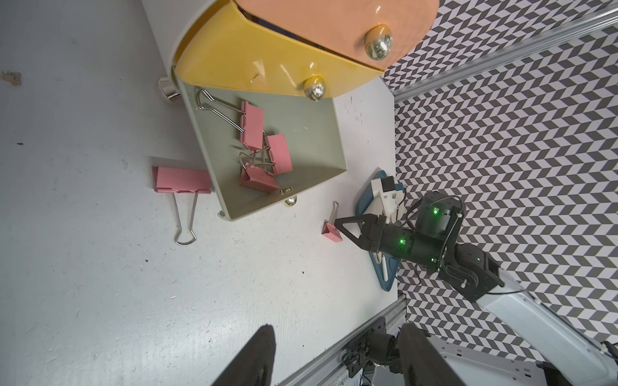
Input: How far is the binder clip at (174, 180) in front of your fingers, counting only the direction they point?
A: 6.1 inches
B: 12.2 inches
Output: A: 6.1 inches
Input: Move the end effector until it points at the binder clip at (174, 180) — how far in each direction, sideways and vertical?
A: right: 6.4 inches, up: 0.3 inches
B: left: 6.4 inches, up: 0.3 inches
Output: B: left: 6.4 inches, up: 0.3 inches
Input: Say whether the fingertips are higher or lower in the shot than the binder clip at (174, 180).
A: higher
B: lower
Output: B: lower
